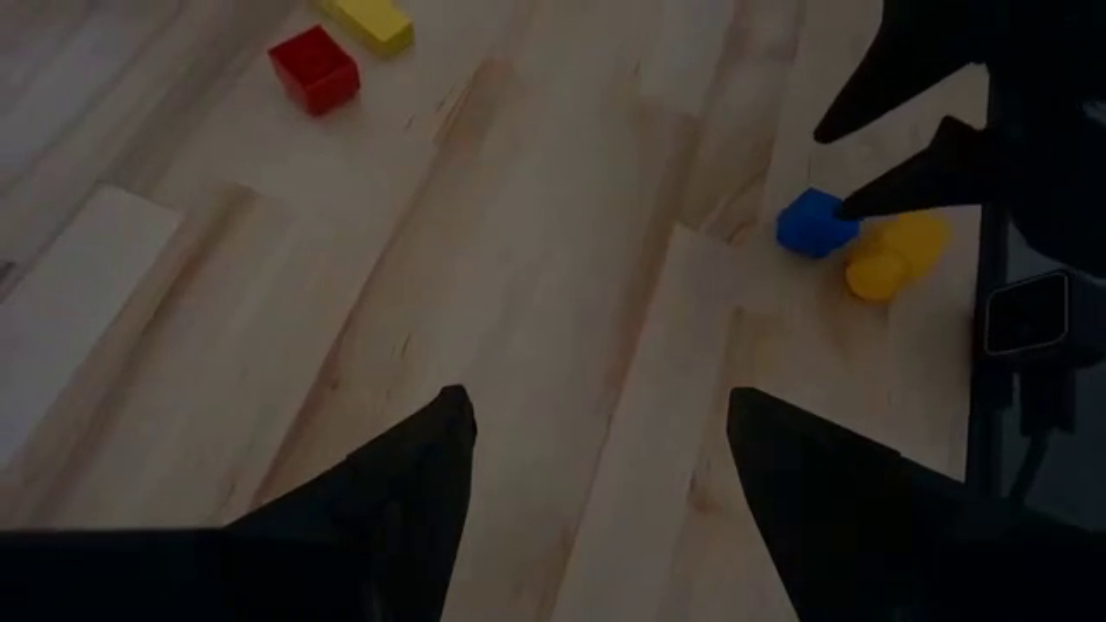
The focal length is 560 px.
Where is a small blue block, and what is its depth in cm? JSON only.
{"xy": [813, 234], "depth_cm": 31.4}
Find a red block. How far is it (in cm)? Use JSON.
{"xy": [317, 68], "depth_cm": 28.7}
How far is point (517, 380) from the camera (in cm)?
27.5
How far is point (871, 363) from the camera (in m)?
0.316
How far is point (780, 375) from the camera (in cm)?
30.3
